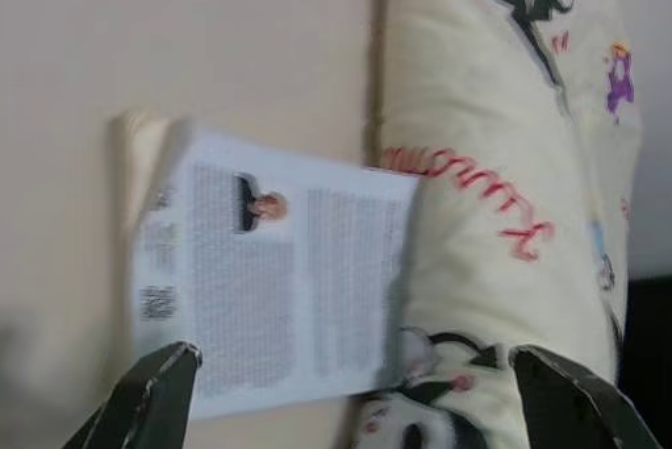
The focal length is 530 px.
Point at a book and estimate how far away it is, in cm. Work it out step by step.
Location: (263, 253)
Opposite edges: (244, 410), (267, 148)
Span in pixels = sqrt((267 - 244)**2 + (410 - 148)**2) = 263 px
True span ~ 14.0 cm
Depth = focal length * true span / span in pixels = 530 * 14.0 / 263 = 28.2 cm
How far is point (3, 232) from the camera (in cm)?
20.6
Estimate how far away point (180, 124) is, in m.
0.267
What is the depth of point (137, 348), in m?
0.231
